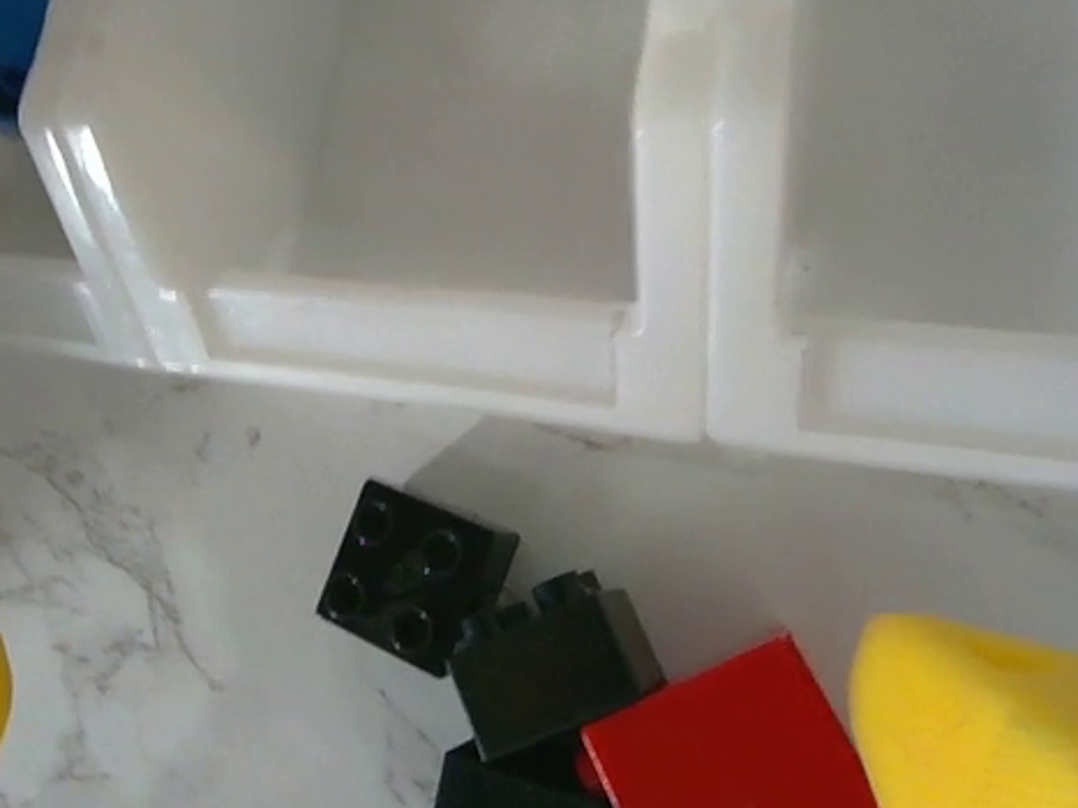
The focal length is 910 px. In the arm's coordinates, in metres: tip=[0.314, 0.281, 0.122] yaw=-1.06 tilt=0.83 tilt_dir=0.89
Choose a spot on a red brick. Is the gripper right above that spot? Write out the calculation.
Red brick: pixel (702, 751)
Spot straight below the gripper: (591, 640)
Offset right in the image ≈ 0.018 m
Offset up in the image ≈ -0.017 m
Image right, in the arm's axes = (cos(yaw), sin(yaw)) = (cos(-1.06), sin(-1.06)) = (0.489, -0.872)
Image up, in the arm's axes = (-sin(yaw), cos(yaw)) = (0.872, 0.489)
Move = offset right × image right + offset up × image up = 0.018 × (0.489, -0.872) + (-0.017) × (0.872, 0.489) = (-0.006, -0.024) m
Target = tip + move = (0.314, 0.281) + (-0.006, -0.024) = (0.308, 0.257) m
Length of the move = √((-0.006)² + (-0.024)²) = 0.025 m
Lined up (within 0.02 m)? 0.025 ≥ 0.02, so no
